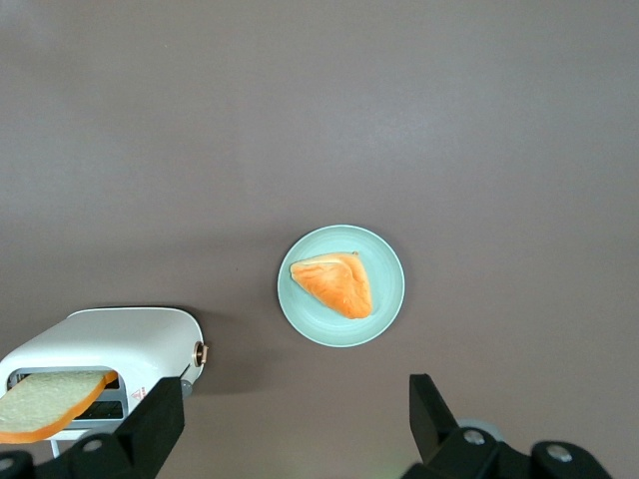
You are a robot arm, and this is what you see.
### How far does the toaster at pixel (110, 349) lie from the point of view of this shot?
Roughly 0.486 meters from the viewpoint.

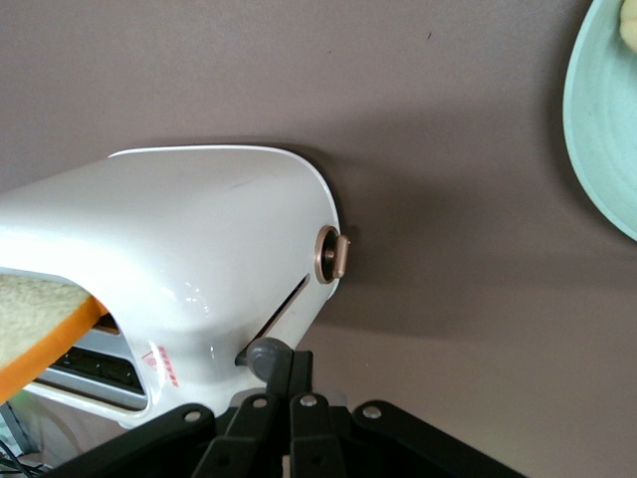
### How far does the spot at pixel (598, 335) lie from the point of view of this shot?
Roughly 0.257 meters from the viewpoint.

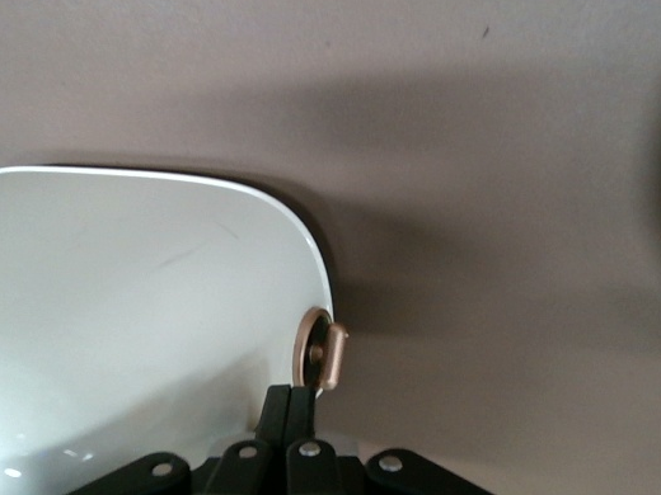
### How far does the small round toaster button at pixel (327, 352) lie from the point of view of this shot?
Roughly 0.218 meters from the viewpoint.

